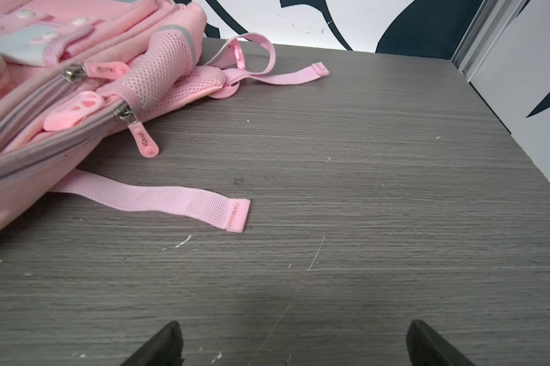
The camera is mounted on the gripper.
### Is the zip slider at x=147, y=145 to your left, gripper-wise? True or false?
true

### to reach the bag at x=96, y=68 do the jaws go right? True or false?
false

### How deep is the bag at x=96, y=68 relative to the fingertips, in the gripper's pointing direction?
I'd say 14.1 centimetres.

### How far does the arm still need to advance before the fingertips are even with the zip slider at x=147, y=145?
Close to 12.8 centimetres.

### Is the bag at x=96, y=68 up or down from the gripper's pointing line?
It's up in the gripper's frame.

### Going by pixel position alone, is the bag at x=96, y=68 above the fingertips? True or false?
True.

